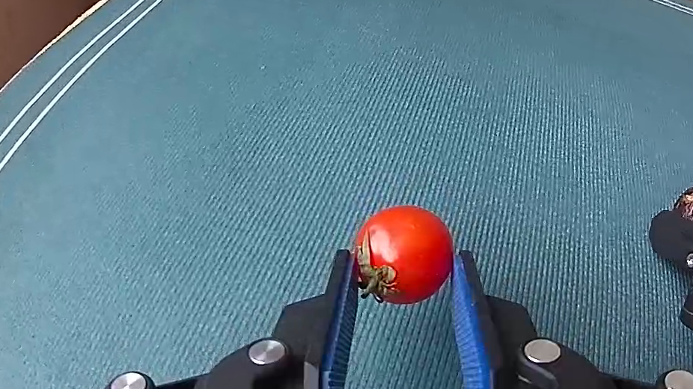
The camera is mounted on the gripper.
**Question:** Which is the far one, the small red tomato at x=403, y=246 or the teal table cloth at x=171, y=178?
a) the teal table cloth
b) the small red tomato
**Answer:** a)

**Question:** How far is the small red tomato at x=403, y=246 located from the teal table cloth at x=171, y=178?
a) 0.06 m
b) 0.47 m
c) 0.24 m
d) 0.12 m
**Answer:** d)

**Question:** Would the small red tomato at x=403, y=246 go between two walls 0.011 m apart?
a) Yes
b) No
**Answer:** b)

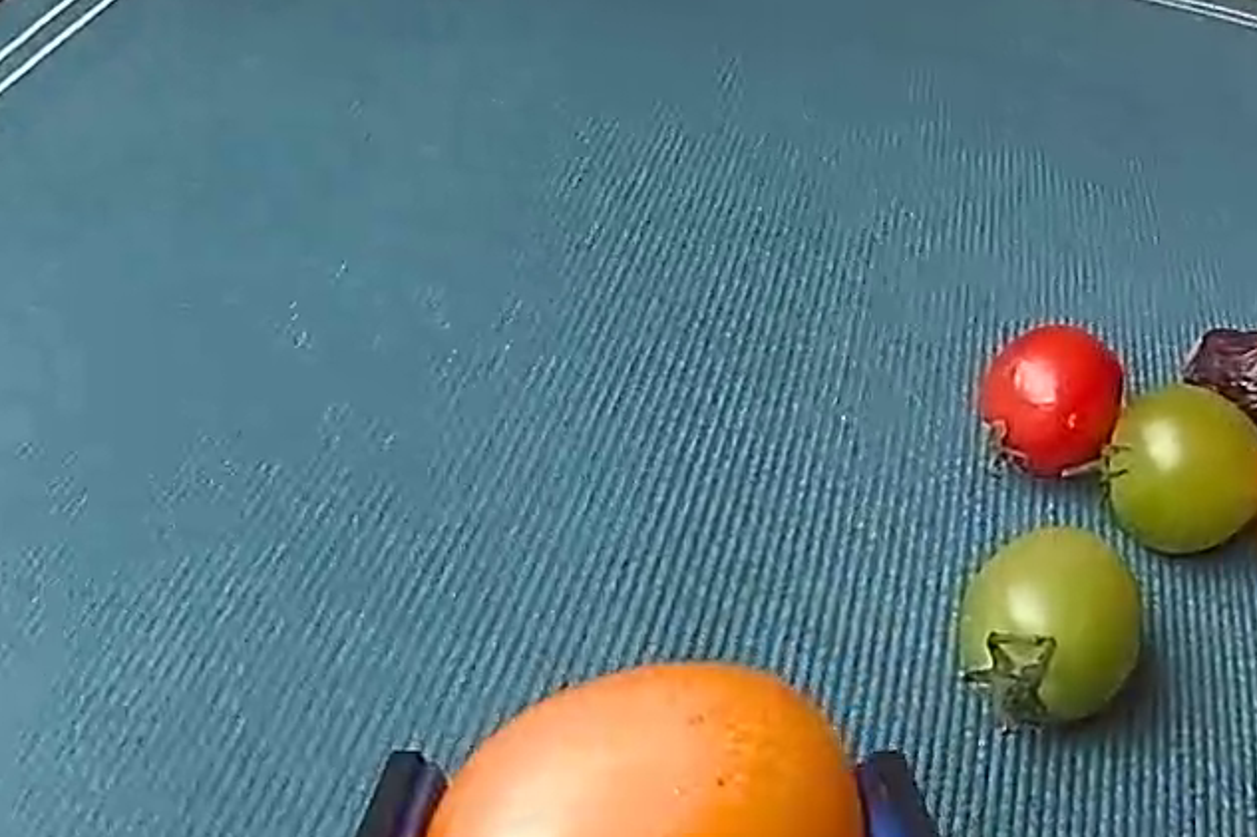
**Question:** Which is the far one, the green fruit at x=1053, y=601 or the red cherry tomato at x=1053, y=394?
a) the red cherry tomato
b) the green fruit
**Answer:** a)

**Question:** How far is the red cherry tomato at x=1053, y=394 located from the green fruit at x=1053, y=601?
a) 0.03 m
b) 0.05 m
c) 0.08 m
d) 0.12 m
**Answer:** b)

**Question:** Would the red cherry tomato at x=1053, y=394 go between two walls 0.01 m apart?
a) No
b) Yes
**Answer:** a)

